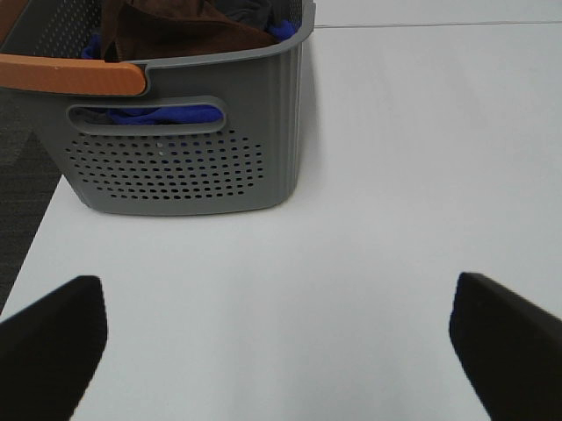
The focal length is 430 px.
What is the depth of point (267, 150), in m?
0.387
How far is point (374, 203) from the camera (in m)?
0.463
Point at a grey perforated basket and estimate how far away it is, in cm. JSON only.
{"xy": [183, 167], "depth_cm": 39.2}
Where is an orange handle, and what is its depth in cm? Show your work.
Position in the image: (70, 75)
Opposite edges: (71, 94), (73, 59)
Apparent size = sqrt((73 - 71)^2 + (94 - 59)^2) = 35 px
True size: about 2.6 cm
Distance from the camera = focal length * true size / apparent size = 430 * 2.6 / 35 = 31.9 cm
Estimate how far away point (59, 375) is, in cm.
9.7
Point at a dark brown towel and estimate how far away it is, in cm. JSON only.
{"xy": [180, 27], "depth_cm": 47.2}
